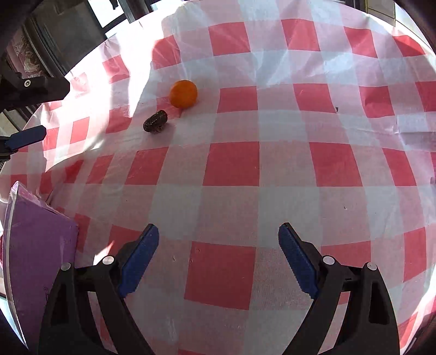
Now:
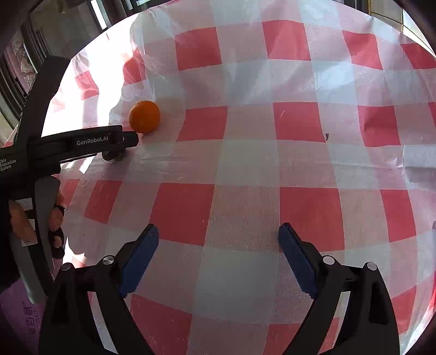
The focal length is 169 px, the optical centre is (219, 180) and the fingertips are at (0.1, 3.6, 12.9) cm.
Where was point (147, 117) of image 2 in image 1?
[186, 94]
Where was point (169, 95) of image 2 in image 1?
[204, 76]
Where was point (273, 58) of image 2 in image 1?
[291, 48]
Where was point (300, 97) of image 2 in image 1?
[313, 79]
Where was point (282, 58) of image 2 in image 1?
[298, 49]
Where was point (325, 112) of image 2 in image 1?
[333, 91]
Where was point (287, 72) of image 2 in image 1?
[303, 60]
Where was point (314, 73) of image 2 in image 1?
[324, 60]
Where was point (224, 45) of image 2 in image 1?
[251, 36]
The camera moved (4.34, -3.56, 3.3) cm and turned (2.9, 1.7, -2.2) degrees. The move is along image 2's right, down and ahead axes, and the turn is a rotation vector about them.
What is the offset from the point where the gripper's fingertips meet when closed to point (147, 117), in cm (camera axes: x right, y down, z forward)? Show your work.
Match in image 1: (186, 94)
Lens distortion: too large to triangulate
Depth by eye ~ 19.8 cm
Right of the camera ~ -9.4 cm
Down from the camera ~ -8.3 cm
Offset = (right, down, depth) - fingertips = (-9.4, -8.3, 19.8) - (0.1, 3.6, 12.9) = (-9.5, -11.9, 6.9) cm
Is that point where the fingertips would close? no
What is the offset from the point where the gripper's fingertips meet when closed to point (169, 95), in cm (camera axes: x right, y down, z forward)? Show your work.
Match in image 1: (204, 76)
Lens distortion: too large to triangulate
Depth by eye ~ 20.4 cm
Right of the camera ~ -6.8 cm
Down from the camera ~ -11.7 cm
Offset = (right, down, depth) - fingertips = (-6.8, -11.7, 20.4) - (0.1, 3.6, 12.9) = (-6.9, -15.3, 7.5) cm
Is that point where the fingertips would close? no
